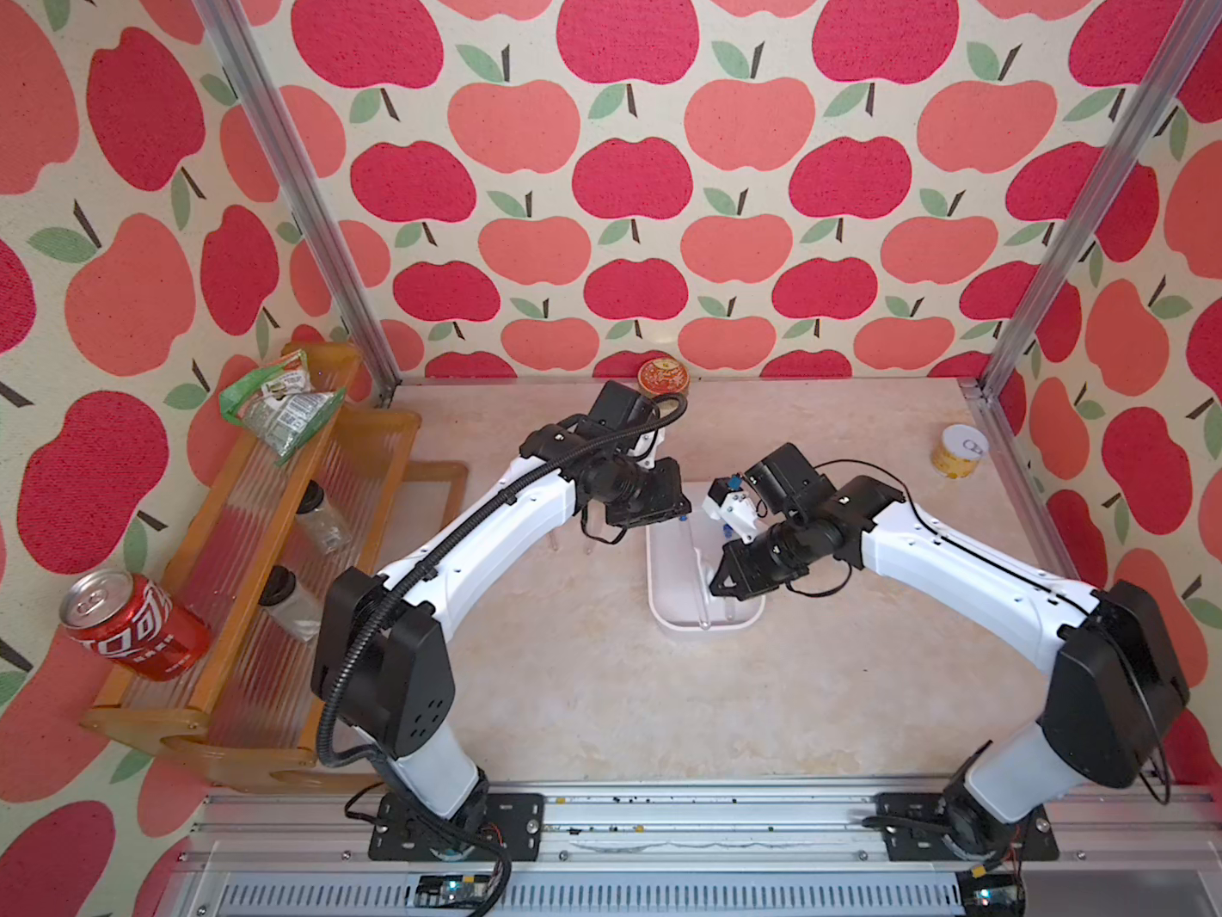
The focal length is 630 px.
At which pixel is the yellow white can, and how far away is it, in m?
(960, 449), 1.053 m
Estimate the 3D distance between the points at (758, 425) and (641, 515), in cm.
48.2
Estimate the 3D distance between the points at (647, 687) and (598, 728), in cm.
8.4
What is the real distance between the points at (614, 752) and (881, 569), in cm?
44.8
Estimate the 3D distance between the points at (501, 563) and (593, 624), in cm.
42.7
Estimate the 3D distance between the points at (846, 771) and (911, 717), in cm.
12.3
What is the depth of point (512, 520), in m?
0.530
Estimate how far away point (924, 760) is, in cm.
80.3
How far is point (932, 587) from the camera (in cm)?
54.5
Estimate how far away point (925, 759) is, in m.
0.804
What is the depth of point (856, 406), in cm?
119.4
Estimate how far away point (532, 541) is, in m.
0.562
